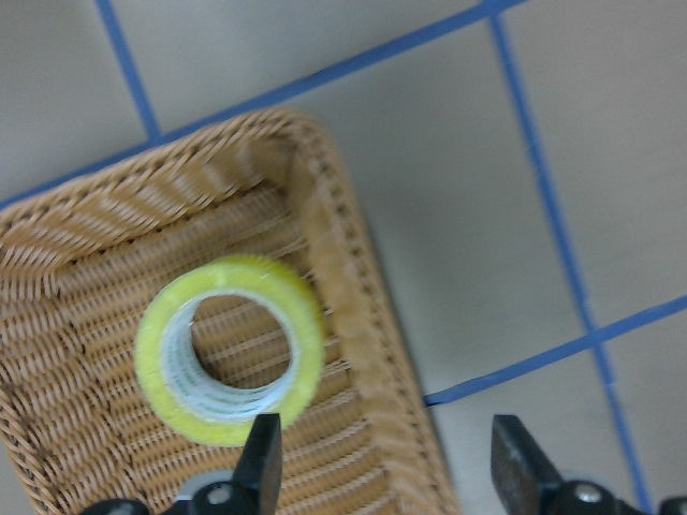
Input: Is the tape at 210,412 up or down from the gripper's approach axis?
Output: down
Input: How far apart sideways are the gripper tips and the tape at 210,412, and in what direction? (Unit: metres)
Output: 0.101 metres left
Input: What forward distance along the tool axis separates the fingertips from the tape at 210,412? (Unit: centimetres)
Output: 15.9 centimetres
